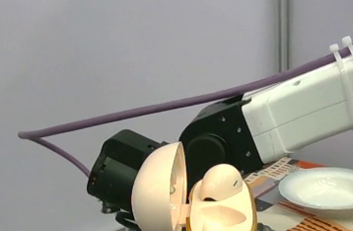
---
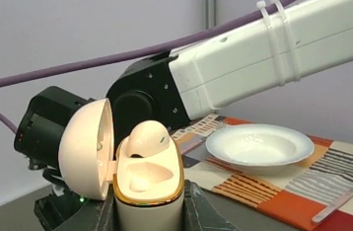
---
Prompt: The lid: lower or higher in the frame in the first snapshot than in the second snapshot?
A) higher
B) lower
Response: B

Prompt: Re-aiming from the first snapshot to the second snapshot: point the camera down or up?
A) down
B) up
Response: A

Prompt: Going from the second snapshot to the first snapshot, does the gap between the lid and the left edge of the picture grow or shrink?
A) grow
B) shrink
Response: A

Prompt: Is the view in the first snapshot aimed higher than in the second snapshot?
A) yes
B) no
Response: A

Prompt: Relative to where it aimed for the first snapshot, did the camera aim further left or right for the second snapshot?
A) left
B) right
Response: B

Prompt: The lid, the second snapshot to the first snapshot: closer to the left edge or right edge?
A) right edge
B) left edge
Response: A

